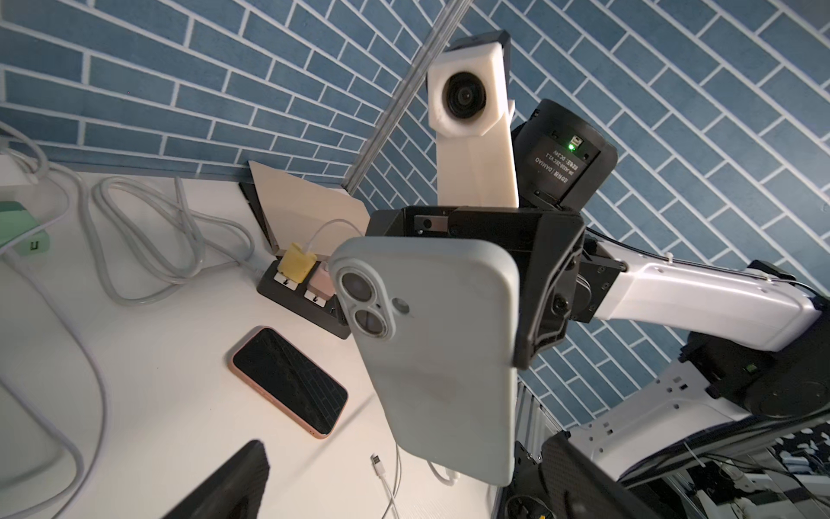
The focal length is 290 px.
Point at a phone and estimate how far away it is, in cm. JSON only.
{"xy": [272, 366], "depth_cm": 36.5}
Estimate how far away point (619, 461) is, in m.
0.38
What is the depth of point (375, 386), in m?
0.13
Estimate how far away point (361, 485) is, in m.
0.35
